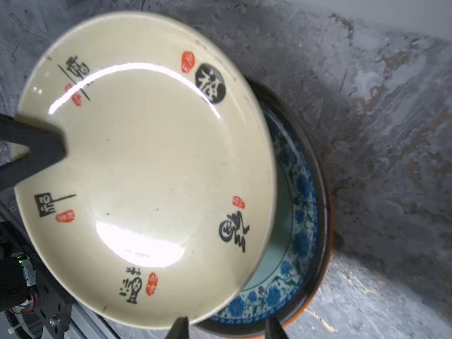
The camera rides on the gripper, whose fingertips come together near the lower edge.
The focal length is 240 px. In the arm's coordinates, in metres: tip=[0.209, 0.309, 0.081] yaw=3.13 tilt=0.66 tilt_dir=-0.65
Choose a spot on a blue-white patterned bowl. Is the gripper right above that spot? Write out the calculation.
Blue-white patterned bowl: at (279, 290)
Spot straight below the gripper: (270, 279)
Error right in the picture ≈ 0.006 m
Error up in the picture ≈ -0.004 m
Picture right, in the arm's axes = (cos(yaw), sin(yaw)) = (cos(3.13), sin(3.13)) = (-1.000, 0.012)
Picture up, in the arm's axes = (-sin(yaw), cos(yaw)) = (-0.012, -1.000)
Move = error right × picture right + error up × picture up = 0.006 × (-1.000, 0.012) + (-0.004) × (-0.012, -1.000) = (-0.006, 0.004) m
New position = tip + move = (0.209, 0.309) + (-0.006, 0.004) = (0.203, 0.313) m
Length of the move = √((-0.006)² + 0.004²) = 0.007 m
Lined up (within 0.02 m)? 0.007 < 0.02, so yes
